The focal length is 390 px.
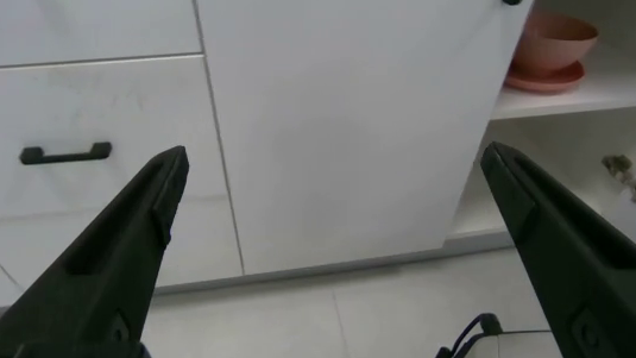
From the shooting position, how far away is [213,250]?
2.084ft

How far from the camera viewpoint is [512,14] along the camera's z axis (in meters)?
0.459

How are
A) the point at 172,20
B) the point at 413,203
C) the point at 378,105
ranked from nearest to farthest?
the point at 172,20 < the point at 378,105 < the point at 413,203

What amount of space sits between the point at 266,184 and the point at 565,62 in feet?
1.680

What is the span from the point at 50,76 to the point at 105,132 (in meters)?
0.082

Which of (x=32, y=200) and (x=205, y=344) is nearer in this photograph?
(x=32, y=200)

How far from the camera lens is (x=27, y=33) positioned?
0.387 meters

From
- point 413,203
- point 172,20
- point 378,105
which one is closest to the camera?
point 172,20

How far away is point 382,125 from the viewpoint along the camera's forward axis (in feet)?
1.741

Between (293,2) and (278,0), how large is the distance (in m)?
0.015

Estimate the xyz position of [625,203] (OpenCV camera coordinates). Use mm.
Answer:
(607, 49, 773)

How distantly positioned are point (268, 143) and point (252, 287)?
1.276ft

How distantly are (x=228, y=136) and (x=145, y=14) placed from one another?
6.56 inches

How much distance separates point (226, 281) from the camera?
77.6 centimetres

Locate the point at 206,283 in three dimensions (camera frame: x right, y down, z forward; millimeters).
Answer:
(-220, 208, 769)

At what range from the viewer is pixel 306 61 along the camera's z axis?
451mm

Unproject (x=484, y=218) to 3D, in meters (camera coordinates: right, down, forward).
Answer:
(0.341, 0.081, 0.801)

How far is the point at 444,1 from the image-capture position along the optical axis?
435 millimetres

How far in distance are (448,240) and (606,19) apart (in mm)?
535

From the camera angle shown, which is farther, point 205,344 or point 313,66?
point 205,344

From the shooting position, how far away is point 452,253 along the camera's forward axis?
862 millimetres

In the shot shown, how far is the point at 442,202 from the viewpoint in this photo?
66.3 centimetres

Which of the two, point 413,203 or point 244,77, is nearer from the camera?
point 244,77
